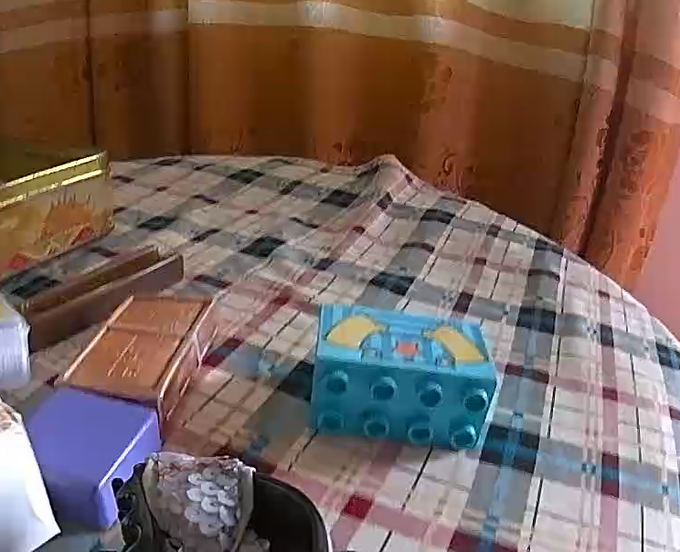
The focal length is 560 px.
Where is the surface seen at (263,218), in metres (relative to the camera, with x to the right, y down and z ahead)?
(-0.051, -0.039, 0.382)

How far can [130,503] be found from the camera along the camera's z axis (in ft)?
0.352

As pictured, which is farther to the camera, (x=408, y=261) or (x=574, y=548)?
(x=408, y=261)

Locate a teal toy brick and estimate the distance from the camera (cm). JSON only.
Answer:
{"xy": [403, 376], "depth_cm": 18.3}

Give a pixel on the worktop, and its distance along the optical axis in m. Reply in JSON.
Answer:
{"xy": [535, 523], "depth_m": 0.160}

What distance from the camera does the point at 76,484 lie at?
0.135 m

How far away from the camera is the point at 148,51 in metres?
0.733

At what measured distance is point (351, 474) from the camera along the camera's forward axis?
0.175 meters

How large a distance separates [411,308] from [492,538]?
0.484 feet

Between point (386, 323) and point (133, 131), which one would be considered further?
point (133, 131)

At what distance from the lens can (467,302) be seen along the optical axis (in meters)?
0.299

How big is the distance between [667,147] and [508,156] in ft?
0.687

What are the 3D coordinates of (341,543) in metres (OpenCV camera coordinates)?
(0.002, 0.075, 0.148)

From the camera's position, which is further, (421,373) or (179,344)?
(179,344)

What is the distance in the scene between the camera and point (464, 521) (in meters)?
0.159

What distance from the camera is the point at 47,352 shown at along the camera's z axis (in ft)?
0.724

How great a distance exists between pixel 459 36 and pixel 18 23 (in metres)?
0.590

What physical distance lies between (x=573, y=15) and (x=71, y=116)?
0.703m

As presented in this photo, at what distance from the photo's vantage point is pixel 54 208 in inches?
11.40
